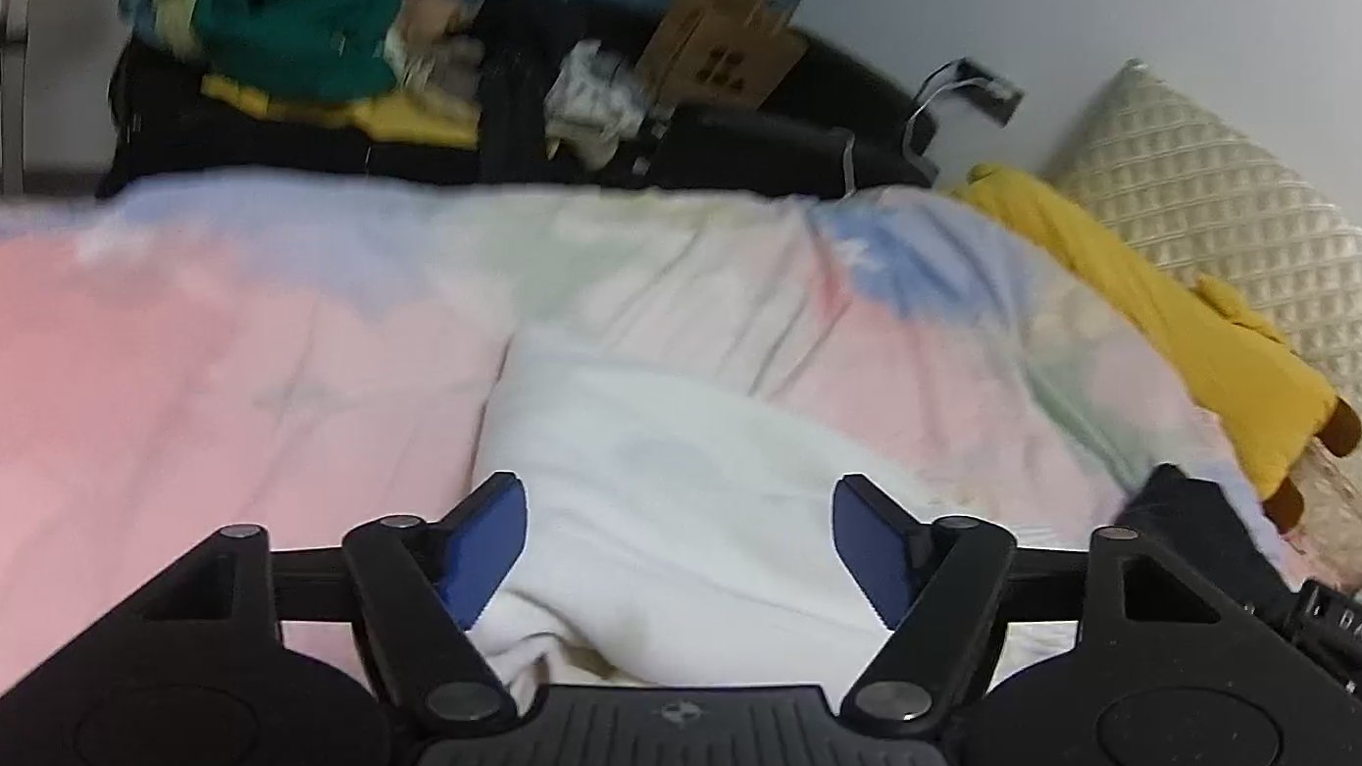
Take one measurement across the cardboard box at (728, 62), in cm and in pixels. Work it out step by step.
Physical span ≈ 32.8 cm
Endpoints: (661, 21), (774, 90)
Apparent span = √((774 − 661)² + (90 − 21)²) = 132 px
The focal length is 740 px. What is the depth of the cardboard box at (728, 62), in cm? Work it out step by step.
Distance = focal length × physical span / apparent span = 740 × 32.8 / 132 = 183.9 cm
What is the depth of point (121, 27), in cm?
112.2
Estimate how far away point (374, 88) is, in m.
1.083
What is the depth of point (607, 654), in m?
0.249
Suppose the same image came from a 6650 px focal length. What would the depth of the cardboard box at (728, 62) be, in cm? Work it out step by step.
Distance = focal length × physical span / apparent span = 6650 × 32.8 / 132 = 1652.4 cm
